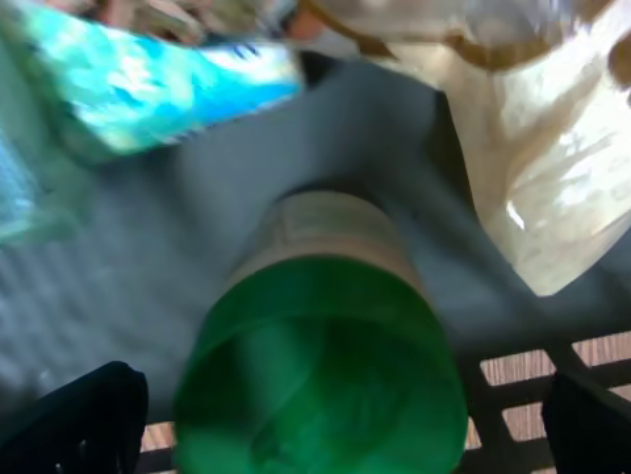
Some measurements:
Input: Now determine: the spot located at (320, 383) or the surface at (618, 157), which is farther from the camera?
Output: surface at (618, 157)
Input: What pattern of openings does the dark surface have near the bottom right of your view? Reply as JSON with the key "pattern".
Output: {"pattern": "grid"}
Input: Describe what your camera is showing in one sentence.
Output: A green, hollow-looking round object with a paler far end lies between two black gripper tips on a dark surface, with shiny packaging and other blurry items around it.
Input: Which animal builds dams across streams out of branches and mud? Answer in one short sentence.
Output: Beavers build dams out of branches and mud.
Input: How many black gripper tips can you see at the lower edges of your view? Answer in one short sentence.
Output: I can see two black gripper tips.
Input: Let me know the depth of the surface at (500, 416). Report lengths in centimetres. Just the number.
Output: 14.6
